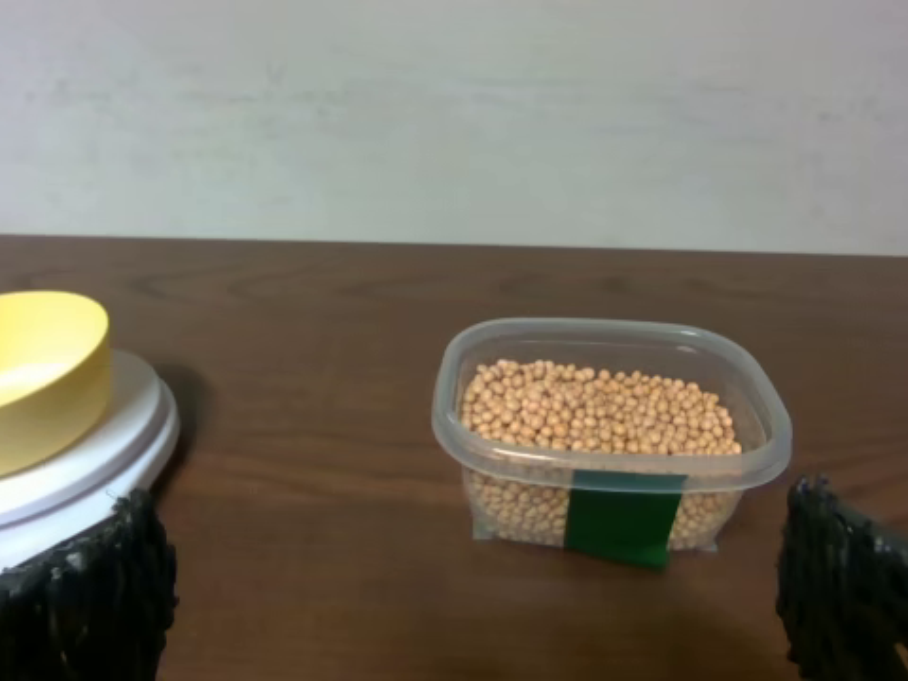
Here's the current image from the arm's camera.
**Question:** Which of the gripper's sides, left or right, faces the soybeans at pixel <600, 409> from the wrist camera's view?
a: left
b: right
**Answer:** b

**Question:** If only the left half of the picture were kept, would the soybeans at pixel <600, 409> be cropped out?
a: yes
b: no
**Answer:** a

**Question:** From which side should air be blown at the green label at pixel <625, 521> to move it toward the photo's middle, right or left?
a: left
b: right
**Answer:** b

